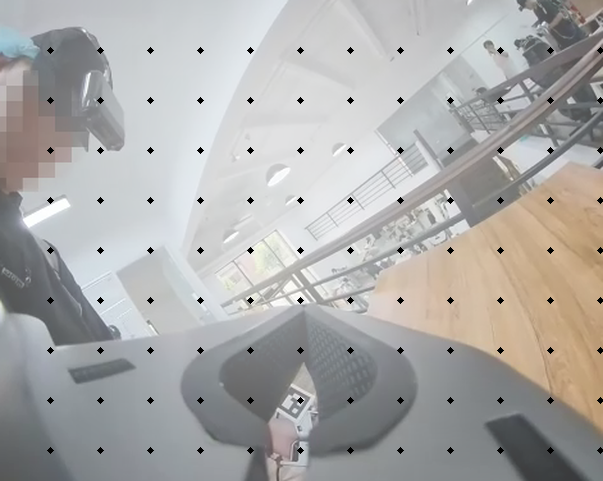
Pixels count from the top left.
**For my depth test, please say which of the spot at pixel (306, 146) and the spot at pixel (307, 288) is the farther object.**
spot at pixel (306, 146)

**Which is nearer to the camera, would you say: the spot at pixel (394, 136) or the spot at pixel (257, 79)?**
spot at pixel (257, 79)

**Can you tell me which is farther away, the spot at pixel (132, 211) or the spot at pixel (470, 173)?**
spot at pixel (132, 211)

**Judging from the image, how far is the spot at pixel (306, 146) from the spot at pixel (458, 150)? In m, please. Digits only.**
4.54

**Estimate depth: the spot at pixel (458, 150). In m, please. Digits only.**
4.03

